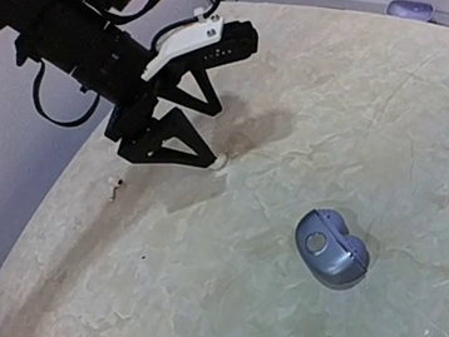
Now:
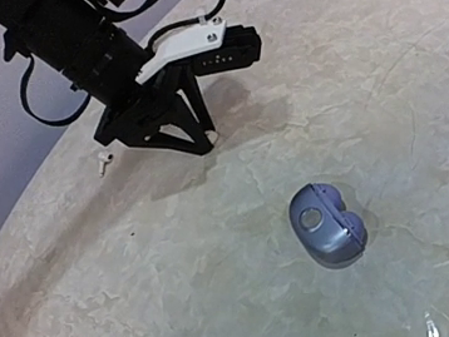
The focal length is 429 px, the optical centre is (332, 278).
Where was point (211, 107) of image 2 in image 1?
[218, 134]
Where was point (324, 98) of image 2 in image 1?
[326, 126]
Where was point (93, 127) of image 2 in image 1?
[102, 152]
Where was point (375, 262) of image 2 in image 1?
[377, 283]
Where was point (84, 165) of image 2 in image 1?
[94, 190]
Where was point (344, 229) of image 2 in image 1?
[347, 253]
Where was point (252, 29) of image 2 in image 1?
moved
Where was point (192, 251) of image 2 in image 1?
[202, 273]
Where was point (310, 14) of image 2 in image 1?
[312, 44]
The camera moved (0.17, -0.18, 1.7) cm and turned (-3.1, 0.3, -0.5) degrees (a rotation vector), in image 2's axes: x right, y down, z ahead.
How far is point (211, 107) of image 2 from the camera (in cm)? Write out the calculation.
Match in image 1: (218, 134)
Lens distortion: too large to triangulate
Depth ≈ 40.9 cm
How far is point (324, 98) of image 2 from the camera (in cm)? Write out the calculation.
Match in image 1: (326, 126)
Lens distortion: too large to triangulate
Depth ≈ 36.1 cm
